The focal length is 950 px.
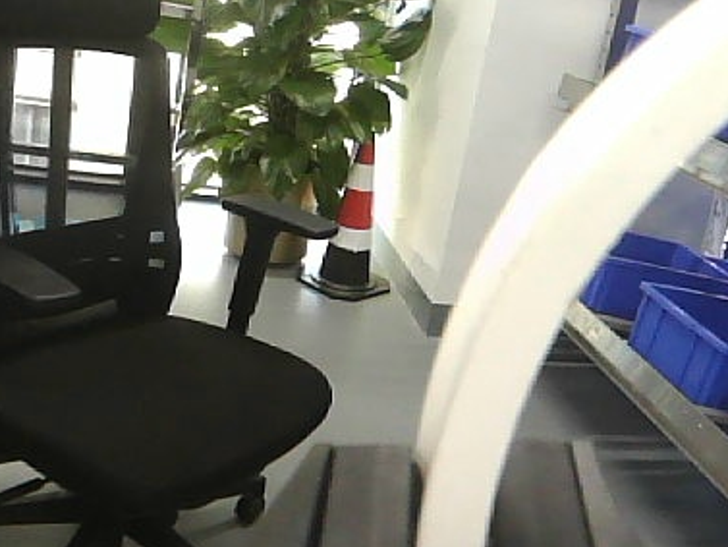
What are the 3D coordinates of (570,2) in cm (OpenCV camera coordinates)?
(54.3, -71.2, 246.6)

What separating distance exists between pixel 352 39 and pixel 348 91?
282 mm

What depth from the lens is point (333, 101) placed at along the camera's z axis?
2706 mm

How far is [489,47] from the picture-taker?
2.482 metres

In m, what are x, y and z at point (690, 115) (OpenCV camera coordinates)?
(0.028, -0.014, 0.080)

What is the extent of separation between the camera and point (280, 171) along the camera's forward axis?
279.7 centimetres

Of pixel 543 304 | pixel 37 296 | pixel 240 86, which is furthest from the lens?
pixel 240 86

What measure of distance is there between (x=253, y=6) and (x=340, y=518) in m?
2.652

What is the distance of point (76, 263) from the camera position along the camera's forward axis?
170.2 centimetres

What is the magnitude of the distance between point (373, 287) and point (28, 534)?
144.7 centimetres

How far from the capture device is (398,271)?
3.000 meters

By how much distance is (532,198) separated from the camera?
8.8 centimetres

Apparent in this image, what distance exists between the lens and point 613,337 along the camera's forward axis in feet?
7.135

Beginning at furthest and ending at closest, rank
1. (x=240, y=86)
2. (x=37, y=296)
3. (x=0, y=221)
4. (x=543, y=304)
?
(x=240, y=86)
(x=0, y=221)
(x=37, y=296)
(x=543, y=304)

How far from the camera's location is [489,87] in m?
2.517

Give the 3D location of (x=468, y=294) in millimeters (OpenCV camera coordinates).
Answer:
(10, 2, 92)

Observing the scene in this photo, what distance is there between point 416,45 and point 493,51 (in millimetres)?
491

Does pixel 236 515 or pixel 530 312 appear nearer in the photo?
pixel 530 312

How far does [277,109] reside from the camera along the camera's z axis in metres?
2.796

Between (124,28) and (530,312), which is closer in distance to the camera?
(530,312)

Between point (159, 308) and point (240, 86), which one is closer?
point (159, 308)

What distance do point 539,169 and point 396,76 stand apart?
3.117m

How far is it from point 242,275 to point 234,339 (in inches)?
4.77
